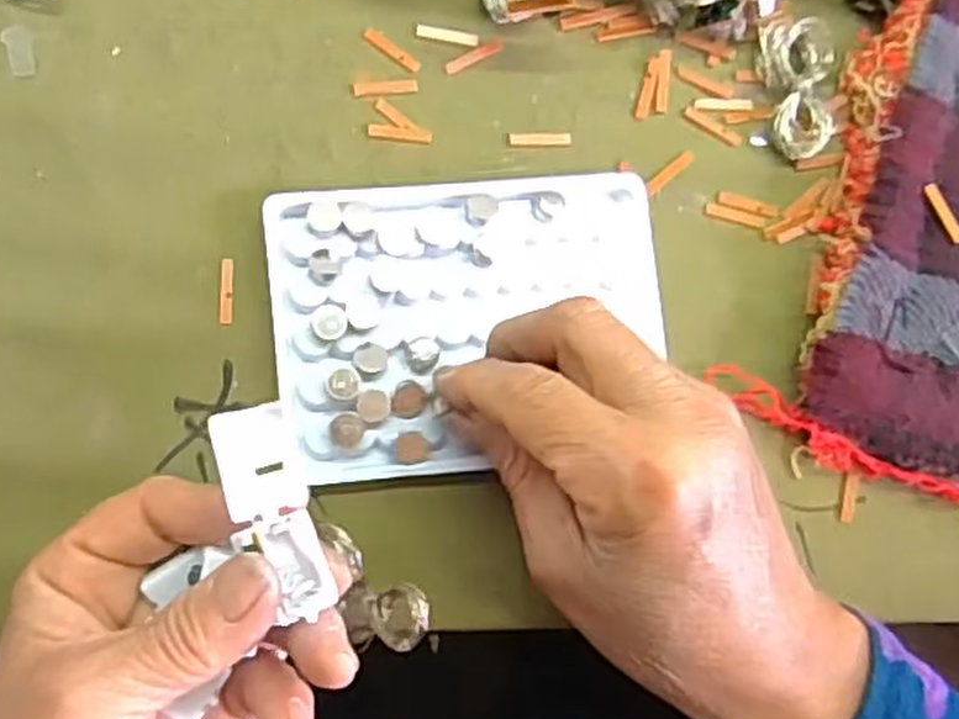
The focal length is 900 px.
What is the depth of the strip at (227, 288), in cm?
29.3
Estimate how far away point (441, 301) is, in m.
0.290
